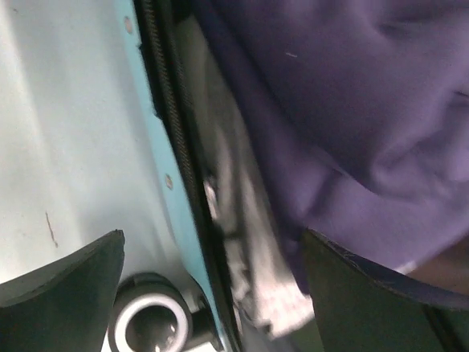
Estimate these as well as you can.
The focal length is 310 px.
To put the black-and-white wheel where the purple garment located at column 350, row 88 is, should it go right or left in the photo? right
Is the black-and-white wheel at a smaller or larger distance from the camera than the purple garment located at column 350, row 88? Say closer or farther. farther
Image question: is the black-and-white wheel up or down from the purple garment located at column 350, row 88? down
